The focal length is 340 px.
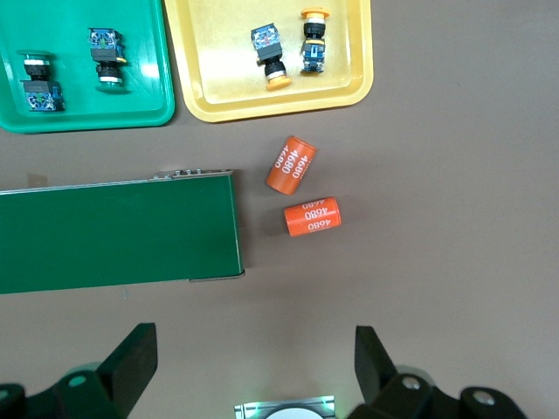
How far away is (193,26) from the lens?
1.522 feet

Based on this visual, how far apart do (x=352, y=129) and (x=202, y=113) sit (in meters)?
0.224

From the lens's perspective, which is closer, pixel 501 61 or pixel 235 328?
pixel 501 61

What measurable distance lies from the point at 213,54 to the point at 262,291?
0.385 metres

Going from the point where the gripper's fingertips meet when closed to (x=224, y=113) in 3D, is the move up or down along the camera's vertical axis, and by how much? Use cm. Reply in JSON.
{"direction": "up", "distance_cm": 19.8}

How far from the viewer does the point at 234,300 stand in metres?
0.592

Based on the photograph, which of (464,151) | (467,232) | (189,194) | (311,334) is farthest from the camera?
(311,334)

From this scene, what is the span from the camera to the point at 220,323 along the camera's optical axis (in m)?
0.605

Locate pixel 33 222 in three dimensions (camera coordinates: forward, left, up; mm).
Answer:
(462, 342, -16)

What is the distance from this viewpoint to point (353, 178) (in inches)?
21.19

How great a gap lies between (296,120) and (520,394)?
71.2 centimetres

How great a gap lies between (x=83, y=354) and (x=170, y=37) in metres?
0.565

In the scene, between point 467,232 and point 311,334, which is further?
point 311,334

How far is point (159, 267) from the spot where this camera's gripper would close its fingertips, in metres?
0.369

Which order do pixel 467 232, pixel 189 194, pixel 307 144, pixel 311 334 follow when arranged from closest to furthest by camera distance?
pixel 189 194, pixel 307 144, pixel 467 232, pixel 311 334

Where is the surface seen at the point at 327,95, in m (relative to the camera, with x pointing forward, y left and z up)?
(0.485, -0.066, 0.166)

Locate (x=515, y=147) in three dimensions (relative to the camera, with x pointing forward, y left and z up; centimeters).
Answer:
(53.3, -37.3, 10.2)

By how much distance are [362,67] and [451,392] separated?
0.644 m

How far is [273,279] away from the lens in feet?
1.914

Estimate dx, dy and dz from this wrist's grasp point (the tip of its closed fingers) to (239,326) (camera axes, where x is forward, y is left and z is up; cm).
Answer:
(44.4, 6.5, -14.8)

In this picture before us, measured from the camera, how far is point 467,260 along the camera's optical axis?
58.8 cm

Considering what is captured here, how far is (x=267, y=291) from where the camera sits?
59.0 cm

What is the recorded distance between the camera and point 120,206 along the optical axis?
46.2 cm

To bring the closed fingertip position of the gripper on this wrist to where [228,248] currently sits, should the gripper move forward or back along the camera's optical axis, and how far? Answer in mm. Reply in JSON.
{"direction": "forward", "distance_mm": 327}

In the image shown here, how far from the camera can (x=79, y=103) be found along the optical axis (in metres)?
0.487

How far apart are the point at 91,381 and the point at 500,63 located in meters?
0.611
